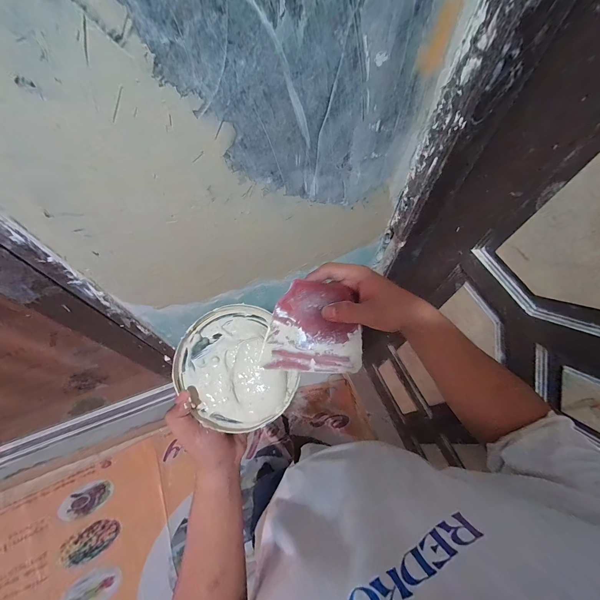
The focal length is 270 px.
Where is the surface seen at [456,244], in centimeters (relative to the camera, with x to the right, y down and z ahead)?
(32.2, -11.4, 55.8)

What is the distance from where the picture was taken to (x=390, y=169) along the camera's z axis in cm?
47.0

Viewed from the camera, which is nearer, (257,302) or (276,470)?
(257,302)

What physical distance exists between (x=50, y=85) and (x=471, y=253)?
63.6 cm

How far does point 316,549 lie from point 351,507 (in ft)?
0.178

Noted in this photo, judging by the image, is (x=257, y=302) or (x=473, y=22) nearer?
(x=473, y=22)

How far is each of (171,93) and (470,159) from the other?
451mm

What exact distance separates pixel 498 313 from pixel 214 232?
21.94 inches

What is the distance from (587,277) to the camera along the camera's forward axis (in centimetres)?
37.2

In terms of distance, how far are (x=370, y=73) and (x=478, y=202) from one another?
293 millimetres

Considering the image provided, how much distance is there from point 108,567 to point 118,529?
0.122m

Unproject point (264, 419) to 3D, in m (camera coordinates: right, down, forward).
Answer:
(-0.043, 0.145, 0.329)

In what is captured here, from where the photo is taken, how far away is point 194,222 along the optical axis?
0.411 metres

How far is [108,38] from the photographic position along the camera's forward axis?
0.226 m

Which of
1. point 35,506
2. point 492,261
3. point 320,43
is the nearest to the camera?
point 320,43

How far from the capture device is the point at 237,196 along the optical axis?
40.1cm

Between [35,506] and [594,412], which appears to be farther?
[35,506]

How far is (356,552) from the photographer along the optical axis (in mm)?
232

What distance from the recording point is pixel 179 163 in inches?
13.08

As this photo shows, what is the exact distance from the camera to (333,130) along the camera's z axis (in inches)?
14.52

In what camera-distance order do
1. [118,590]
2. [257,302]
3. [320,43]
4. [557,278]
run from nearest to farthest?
[320,43] < [557,278] < [257,302] < [118,590]

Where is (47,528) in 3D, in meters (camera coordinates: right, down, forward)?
(-1.042, 0.942, 1.119)

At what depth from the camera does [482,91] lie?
1.120 ft
